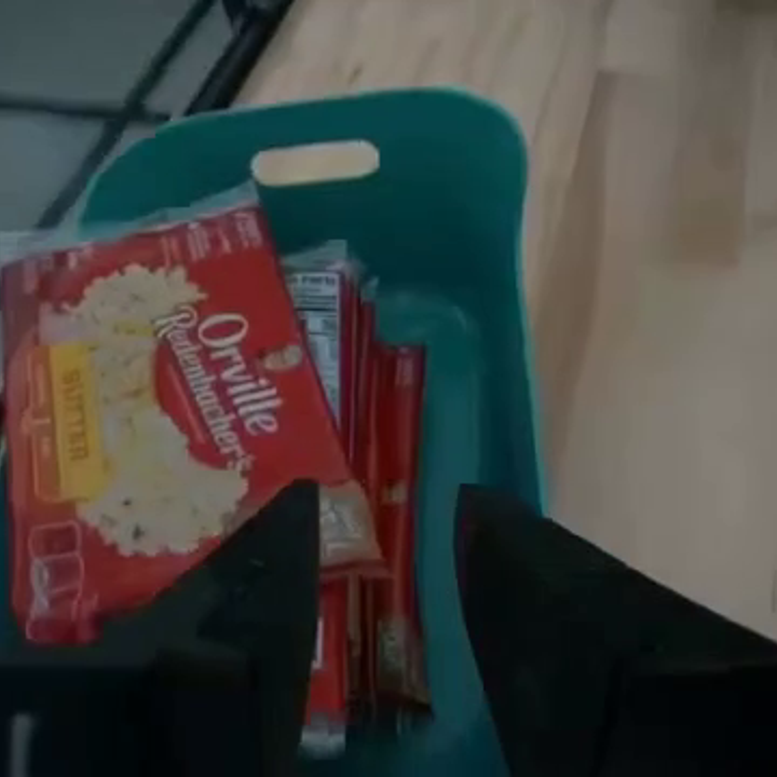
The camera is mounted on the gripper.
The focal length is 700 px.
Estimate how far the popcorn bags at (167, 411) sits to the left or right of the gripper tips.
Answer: Approximately 0.064 metres to the left.
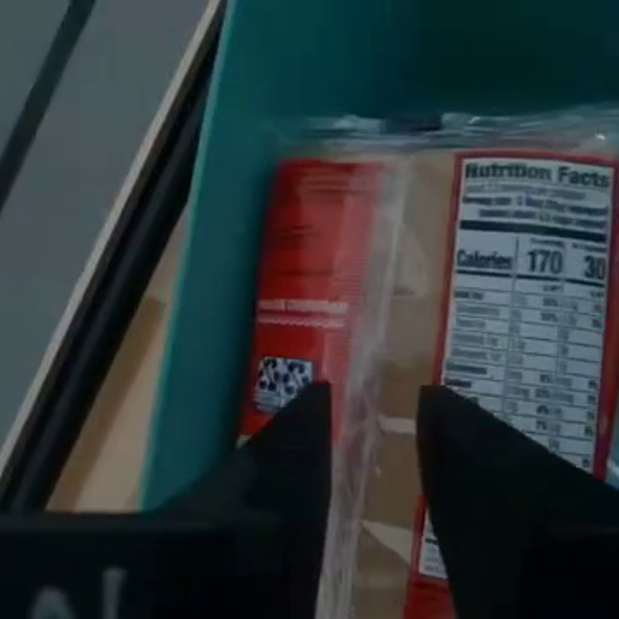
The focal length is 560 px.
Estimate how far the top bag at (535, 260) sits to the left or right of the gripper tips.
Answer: Approximately 0.051 metres to the right.
